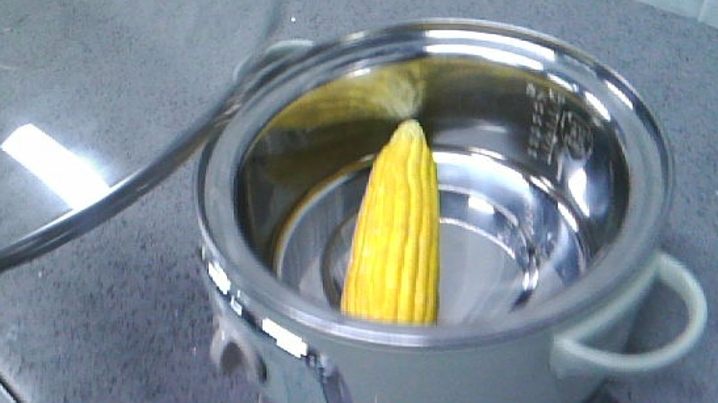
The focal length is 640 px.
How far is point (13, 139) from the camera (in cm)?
58.3
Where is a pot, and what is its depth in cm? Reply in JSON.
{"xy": [553, 160], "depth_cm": 39.4}
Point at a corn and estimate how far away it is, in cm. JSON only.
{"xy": [393, 269], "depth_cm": 33.9}
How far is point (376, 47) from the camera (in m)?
0.393
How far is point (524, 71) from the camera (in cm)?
37.6
